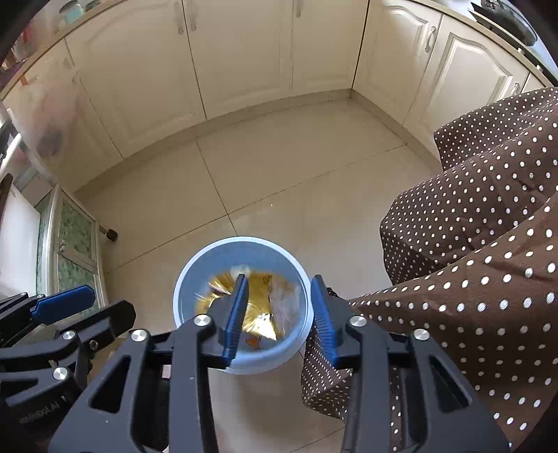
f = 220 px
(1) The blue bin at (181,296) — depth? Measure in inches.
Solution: Looks like 13.5 inches.
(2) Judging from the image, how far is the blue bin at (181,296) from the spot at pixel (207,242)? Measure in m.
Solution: Just about 0.339 metres.
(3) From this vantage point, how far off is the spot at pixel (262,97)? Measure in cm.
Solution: The spot at pixel (262,97) sits about 88.1 centimetres away.
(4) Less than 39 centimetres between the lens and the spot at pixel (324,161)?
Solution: No.
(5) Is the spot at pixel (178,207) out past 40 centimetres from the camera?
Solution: Yes.
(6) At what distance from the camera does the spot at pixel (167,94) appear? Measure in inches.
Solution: About 25.4 inches.
